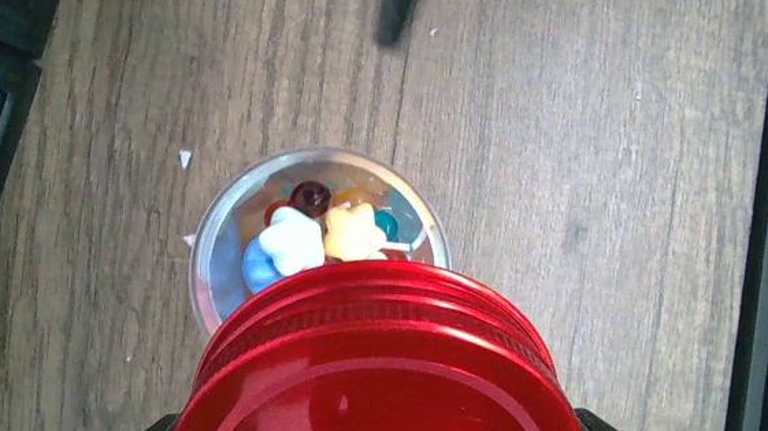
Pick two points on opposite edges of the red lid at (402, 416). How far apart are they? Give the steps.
True span ≈ 5.5 cm
Endpoints: (182, 416), (574, 416)
Span in pixels = 574 - 182 = 392 px
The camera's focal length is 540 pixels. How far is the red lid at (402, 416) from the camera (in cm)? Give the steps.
Distance from the camera = focal length · true span / span in pixels = 540 · 5.5 / 392 = 7.6 cm
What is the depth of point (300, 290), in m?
0.083
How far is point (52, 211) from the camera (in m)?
0.237
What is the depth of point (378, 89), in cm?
24.6
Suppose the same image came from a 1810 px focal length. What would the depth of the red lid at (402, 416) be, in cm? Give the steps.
Distance from the camera = focal length · true span / span in pixels = 1810 · 5.5 / 392 = 25.4 cm
